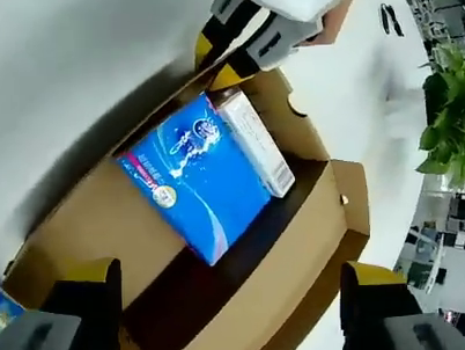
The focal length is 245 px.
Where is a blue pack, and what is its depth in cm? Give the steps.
Pixel: (201, 176)
Edge pixels: (163, 214), (239, 147)
Size in pixels = √((239 − 163)² + (214 − 147)²) = 101 px
Physical size ≈ 9.2 cm
Distance = focal length × physical size ÷ size in pixels = 245 × 9.2 ÷ 101 = 22.3 cm
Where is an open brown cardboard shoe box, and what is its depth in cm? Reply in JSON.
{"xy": [296, 255], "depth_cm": 24.2}
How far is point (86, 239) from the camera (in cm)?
20.8
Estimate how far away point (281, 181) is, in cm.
24.7
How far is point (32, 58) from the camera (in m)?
0.18
